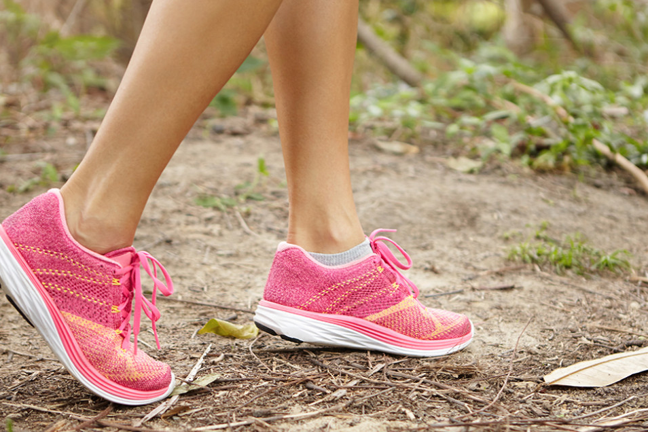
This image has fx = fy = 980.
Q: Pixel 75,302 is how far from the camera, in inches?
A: I'd say 41.0in.
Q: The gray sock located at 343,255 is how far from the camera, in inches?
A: I'd say 48.1in.
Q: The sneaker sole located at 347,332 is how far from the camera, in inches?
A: I'd say 47.9in.
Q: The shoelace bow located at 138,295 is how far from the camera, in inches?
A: I'd say 43.3in.
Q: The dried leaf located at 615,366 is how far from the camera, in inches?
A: I'd say 46.4in.
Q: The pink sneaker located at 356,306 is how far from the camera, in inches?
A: I'd say 47.9in.
